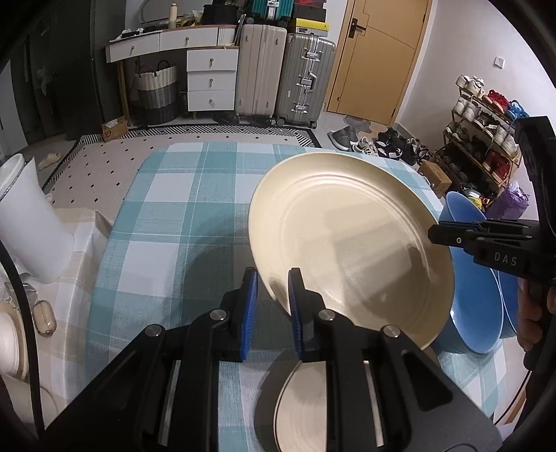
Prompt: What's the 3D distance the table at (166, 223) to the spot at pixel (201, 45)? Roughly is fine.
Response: roughly 166 centimeters

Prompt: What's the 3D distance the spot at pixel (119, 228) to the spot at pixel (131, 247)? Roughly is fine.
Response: roughly 5 centimeters

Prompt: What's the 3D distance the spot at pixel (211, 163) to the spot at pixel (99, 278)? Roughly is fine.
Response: roughly 32 centimeters

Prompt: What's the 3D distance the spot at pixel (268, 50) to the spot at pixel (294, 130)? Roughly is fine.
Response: roughly 80 centimeters

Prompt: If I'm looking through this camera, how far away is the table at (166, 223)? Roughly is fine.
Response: roughly 32 centimeters

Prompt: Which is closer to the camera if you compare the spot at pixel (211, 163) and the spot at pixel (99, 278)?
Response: the spot at pixel (99, 278)

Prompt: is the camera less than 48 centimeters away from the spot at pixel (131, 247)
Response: yep

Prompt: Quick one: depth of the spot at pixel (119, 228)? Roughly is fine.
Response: roughly 29 centimeters

